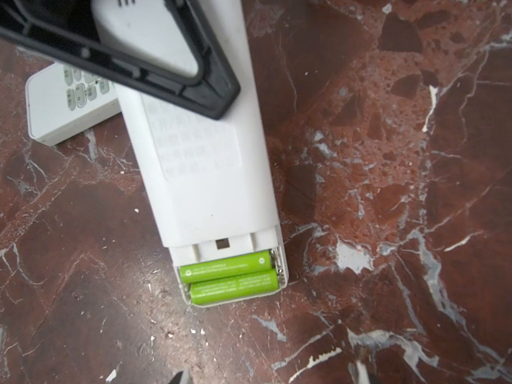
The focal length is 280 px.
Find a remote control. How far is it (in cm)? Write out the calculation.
Position in the image: (70, 98)
Endpoints: (49, 66), (82, 131)
Size in the image = sqrt((82 - 49)**2 + (131 - 66)**2) = 73 px
Real size ~ 5.5 cm
Depth = focal length * real size / size in the image = 280 * 5.5 / 73 = 21.1 cm
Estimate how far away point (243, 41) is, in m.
0.103
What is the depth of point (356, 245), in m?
0.152
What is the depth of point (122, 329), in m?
0.175
